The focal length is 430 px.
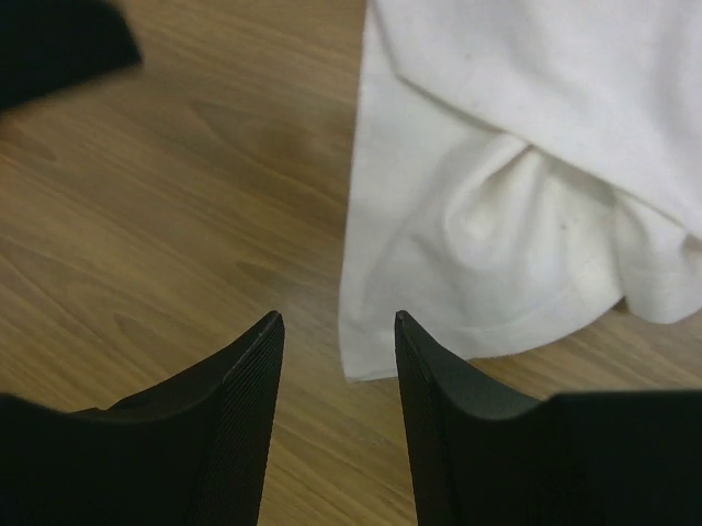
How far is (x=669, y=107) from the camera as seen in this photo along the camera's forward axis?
150 millimetres

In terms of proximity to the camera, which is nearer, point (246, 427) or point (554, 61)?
point (246, 427)

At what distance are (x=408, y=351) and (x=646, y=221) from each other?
107mm

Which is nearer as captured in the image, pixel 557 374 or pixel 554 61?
pixel 554 61

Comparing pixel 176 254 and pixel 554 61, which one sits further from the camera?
pixel 176 254

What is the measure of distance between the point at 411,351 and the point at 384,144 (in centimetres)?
13.3

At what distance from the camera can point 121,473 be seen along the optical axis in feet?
0.17

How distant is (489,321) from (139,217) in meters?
0.21

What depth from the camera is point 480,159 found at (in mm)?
173

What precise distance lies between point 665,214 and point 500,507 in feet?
0.47

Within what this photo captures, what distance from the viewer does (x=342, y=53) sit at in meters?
0.22

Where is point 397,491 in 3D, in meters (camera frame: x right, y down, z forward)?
(0.022, 0.113, 0.214)

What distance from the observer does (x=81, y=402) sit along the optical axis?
0.27 m

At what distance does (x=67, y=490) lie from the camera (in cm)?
4.4

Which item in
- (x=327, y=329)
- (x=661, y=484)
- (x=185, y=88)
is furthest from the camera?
(x=185, y=88)

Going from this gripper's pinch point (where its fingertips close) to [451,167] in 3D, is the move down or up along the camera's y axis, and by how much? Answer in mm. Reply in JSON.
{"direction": "up", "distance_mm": 66}

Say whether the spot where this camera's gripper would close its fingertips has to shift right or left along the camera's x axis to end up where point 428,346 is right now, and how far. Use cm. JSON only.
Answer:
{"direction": "right", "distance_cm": 2.5}

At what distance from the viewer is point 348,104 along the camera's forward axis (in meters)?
0.22

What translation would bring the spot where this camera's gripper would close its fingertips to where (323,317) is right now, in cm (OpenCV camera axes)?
(-1.0, 0.7, 7.5)

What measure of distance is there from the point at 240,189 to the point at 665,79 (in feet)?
0.64

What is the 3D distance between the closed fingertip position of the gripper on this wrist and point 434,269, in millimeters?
54

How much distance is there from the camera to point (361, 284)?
21.6 centimetres

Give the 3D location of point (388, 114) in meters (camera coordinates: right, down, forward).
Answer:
(0.017, -0.074, 0.211)

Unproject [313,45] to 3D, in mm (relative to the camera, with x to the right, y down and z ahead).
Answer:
(-21, -114, 223)

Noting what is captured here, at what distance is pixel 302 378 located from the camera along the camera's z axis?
0.23 m

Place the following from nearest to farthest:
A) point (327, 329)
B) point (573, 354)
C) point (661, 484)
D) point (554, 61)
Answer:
1. point (661, 484)
2. point (554, 61)
3. point (573, 354)
4. point (327, 329)

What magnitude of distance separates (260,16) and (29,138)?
0.583 feet
